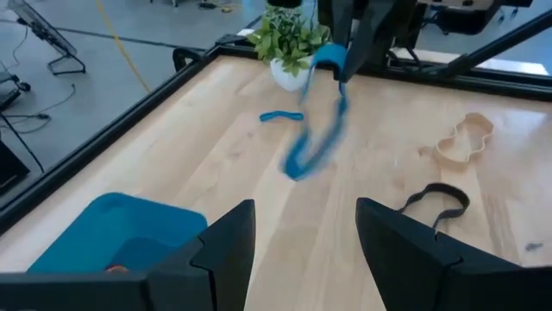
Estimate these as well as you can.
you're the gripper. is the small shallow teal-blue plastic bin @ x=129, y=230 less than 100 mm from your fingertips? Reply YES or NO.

NO

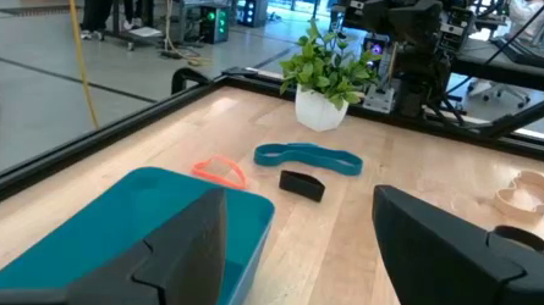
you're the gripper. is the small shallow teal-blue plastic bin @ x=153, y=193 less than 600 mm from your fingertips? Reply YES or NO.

YES

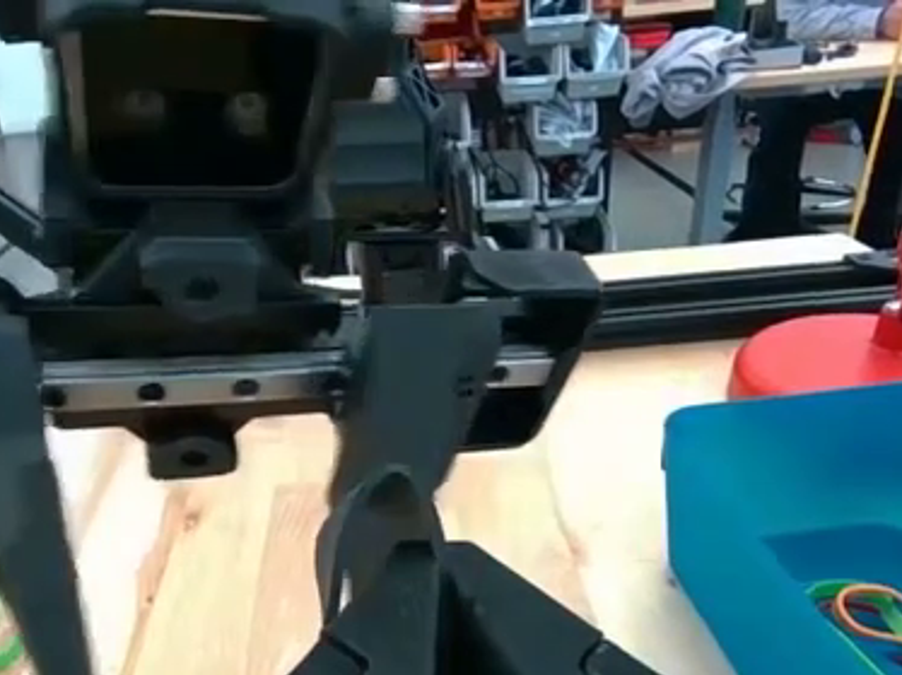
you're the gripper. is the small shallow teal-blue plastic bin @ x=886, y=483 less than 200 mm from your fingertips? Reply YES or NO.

NO

